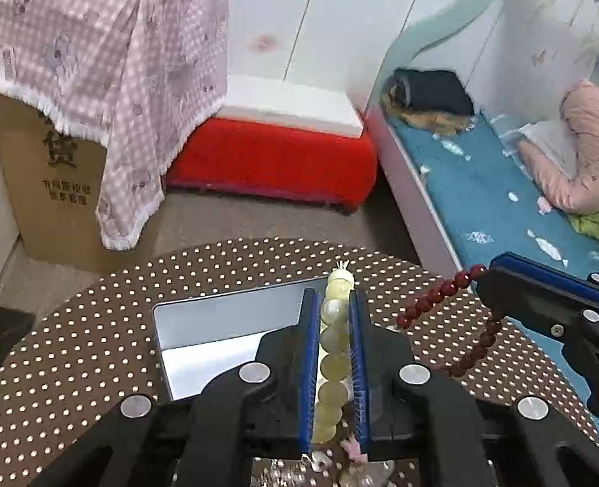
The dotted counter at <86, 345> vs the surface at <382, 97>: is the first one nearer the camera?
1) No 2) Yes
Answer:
2
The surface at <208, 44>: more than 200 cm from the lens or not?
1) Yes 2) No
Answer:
2
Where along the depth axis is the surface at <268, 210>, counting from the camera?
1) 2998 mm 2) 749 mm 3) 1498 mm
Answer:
3
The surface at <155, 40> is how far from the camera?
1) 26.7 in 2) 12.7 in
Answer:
1
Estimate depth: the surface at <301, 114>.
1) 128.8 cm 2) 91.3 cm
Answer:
1
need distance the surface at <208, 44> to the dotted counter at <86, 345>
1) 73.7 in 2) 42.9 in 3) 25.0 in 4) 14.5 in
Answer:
2
